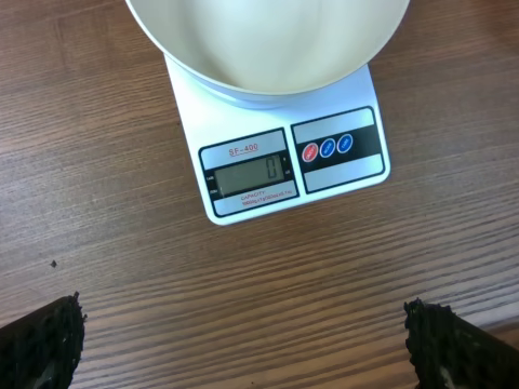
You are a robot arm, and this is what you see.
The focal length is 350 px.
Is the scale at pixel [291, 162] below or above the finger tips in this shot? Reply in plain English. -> The scale at pixel [291, 162] appears above the finger tips in the shot.
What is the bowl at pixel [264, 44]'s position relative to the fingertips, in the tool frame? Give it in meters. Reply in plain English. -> Estimate: 0.008 meters to the right, 0.058 meters up and 0.205 meters forward.
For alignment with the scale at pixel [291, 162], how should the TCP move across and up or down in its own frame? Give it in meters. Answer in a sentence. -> It's 0.029 meters to the right and 0.025 meters down in the gripper's frame.
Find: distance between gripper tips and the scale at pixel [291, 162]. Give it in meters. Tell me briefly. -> Distance is 0.190 meters.
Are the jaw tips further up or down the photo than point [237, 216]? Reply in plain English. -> The jaw tips are further down in the photo.
